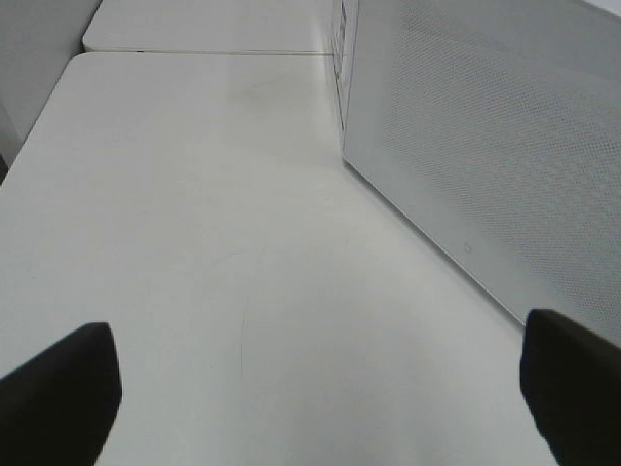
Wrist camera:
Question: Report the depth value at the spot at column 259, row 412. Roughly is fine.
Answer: 0.36 m.

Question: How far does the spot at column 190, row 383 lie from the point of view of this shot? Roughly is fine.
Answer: 0.37 m.

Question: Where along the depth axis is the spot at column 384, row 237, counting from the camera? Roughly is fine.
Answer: 0.47 m.

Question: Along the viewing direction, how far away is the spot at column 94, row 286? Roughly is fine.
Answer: 0.43 m.

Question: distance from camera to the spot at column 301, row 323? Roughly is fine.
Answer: 0.41 m.

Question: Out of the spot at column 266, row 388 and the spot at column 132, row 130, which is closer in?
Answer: The spot at column 266, row 388.

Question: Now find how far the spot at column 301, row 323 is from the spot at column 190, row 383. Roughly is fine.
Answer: 0.09 m.

